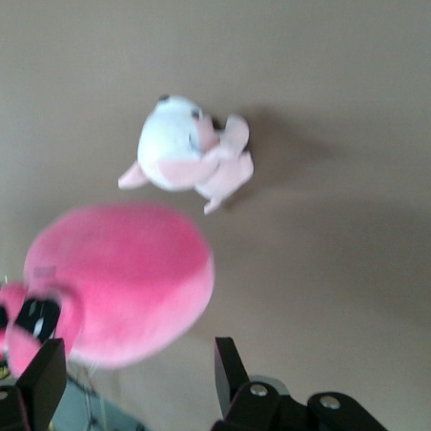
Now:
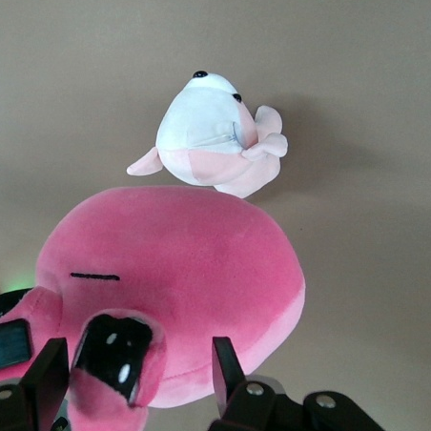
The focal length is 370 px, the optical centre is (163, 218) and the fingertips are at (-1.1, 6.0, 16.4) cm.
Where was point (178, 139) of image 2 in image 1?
[151, 154]
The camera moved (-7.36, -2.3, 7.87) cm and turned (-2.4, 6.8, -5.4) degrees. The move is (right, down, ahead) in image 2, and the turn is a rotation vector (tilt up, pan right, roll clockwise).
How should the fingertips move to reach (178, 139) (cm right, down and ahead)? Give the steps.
Match in image 1: (151, 154)
Lens distortion: small
Without the rotation = (151, 154) rotated by (2.4, -6.8, 5.4) degrees = (113, 134)
Parallax in x = 113 − 178 = -65 px
Pixels from centre = 113 − 163 = -50 px
Depth = (focal length × move right − pixels from centre × move ahead) ÷ parallax = (370 × (-7.36) − (-50) × 7.87) ÷ (-65) = (-2723.2 − (-393.5)) ÷ (-65) = -2329.7 ÷ (-65) = 35.8 cm
Right of the camera = (x − centre x) × depth ÷ focal length = (178 − 163) × 35.8 ÷ 370 = 1.5 cm
Down from the camera = (y − centre y) × depth ÷ focal length = (139 − 218) × 35.8 ÷ 370 = -7.6 cm
From the fingertips = (right, down, depth) − fingertips = (1.5, -7.6, 35.8) − (-1.1, 6.0, 16.4) = (2.6, -13.6, 19.4) cm
Would closing now pinch that exact spot? no
